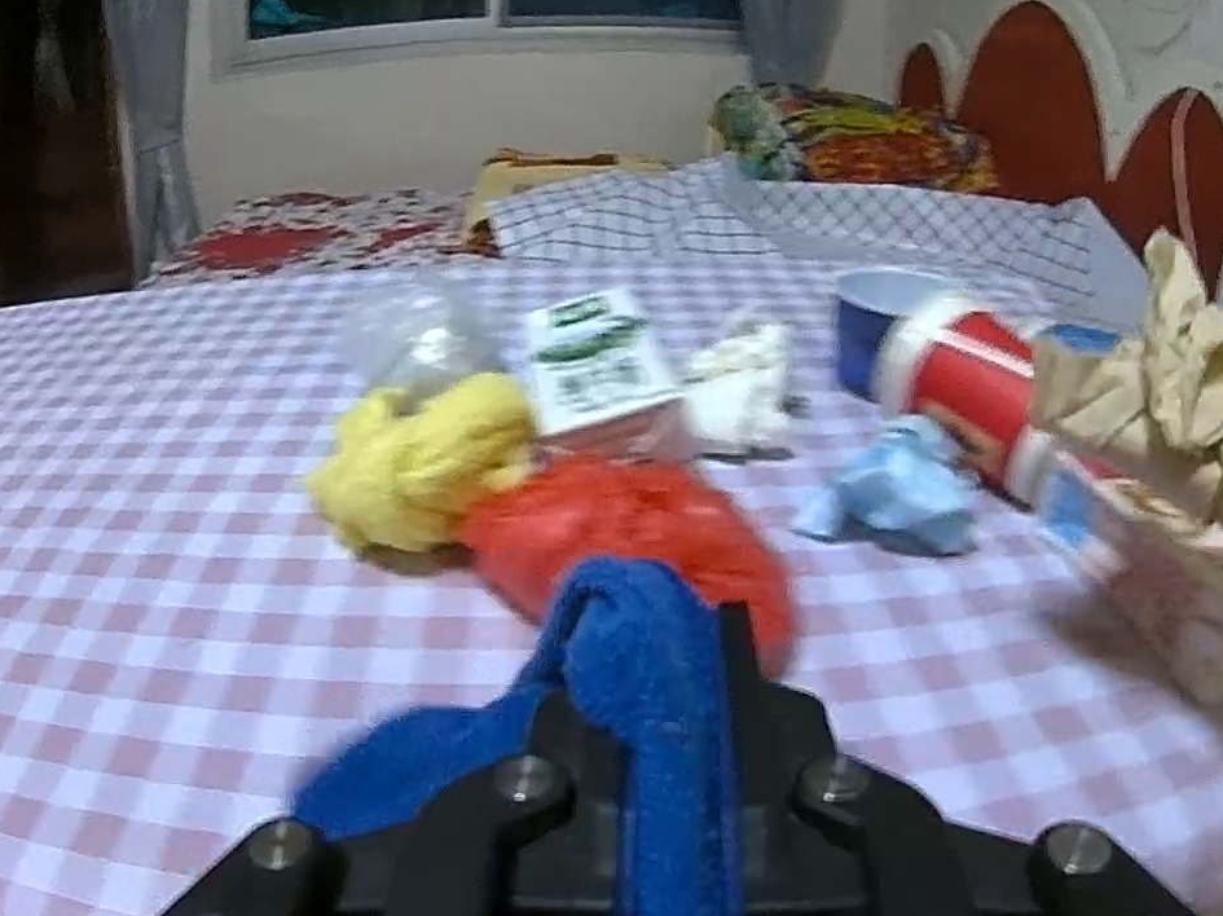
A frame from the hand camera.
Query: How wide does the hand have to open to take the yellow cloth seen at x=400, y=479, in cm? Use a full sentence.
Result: A gripper closing on the yellow cloth seen at x=400, y=479 needs an opening of about 4.4 centimetres.
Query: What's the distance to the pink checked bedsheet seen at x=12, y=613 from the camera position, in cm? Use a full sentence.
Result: Relative to the camera, the pink checked bedsheet seen at x=12, y=613 sits at a depth of 20.0 centimetres.
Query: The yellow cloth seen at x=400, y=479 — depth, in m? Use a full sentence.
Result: The estimated depth of the yellow cloth seen at x=400, y=479 from the camera is 0.238 metres.
